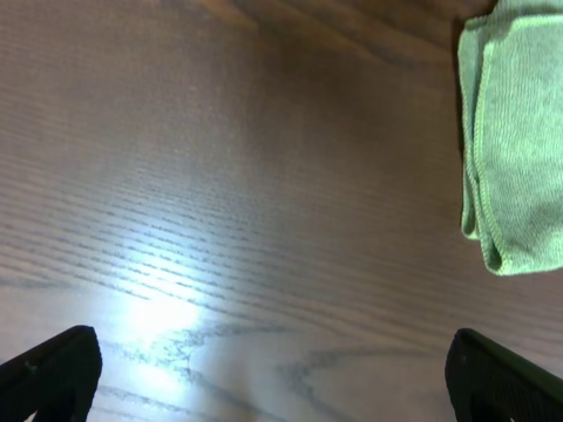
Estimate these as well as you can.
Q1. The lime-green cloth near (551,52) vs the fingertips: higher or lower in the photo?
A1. higher

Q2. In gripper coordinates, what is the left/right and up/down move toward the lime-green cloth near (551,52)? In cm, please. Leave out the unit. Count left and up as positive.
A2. (-17.0, 5.9)

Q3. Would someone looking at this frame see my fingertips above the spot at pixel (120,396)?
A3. yes

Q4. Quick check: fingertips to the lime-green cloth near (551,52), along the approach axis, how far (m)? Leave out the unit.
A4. 0.174

